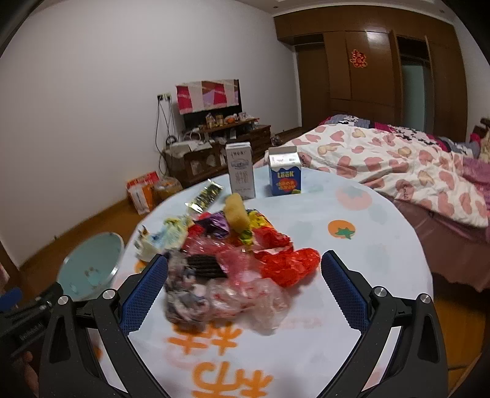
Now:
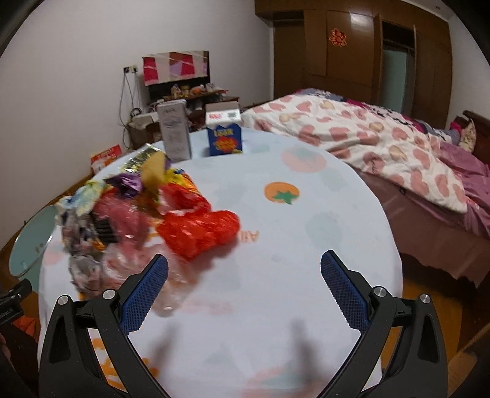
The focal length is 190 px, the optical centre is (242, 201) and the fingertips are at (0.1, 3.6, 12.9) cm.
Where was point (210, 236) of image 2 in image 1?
[305, 270]
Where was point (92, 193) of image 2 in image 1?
[177, 231]
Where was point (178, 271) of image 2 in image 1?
[281, 298]
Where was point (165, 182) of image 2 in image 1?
[251, 223]
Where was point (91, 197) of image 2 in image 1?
[176, 235]
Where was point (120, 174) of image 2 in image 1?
[209, 216]
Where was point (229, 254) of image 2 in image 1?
[311, 282]
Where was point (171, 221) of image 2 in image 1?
[273, 259]
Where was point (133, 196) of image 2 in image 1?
[223, 236]
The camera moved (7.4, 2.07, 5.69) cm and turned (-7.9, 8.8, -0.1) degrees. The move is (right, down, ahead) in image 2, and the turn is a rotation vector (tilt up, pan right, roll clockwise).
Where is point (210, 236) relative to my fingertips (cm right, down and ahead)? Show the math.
In image 1: (305, 270)
Lens distortion: too large to triangulate
Estimated depth ≈ 17.8 cm
Right of the camera ≈ -3.1 cm
Down from the camera ≈ 3.4 cm
Offset = (right, down, depth) - fingertips = (-3.1, 3.4, 17.8) - (0.1, 3.6, 12.9) = (-3.2, -0.2, 4.9) cm
Between the fingers? no
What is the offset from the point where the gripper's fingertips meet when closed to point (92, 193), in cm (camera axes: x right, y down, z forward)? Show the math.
In image 1: (177, 231)
Lens distortion: too large to triangulate
Estimated depth ≈ 21.2 cm
Right of the camera ≈ -21.7 cm
Down from the camera ≈ -1.1 cm
Offset = (right, down, depth) - fingertips = (-21.7, -1.1, 21.2) - (0.1, 3.6, 12.9) = (-21.8, -4.7, 8.3) cm
Between the fingers? no
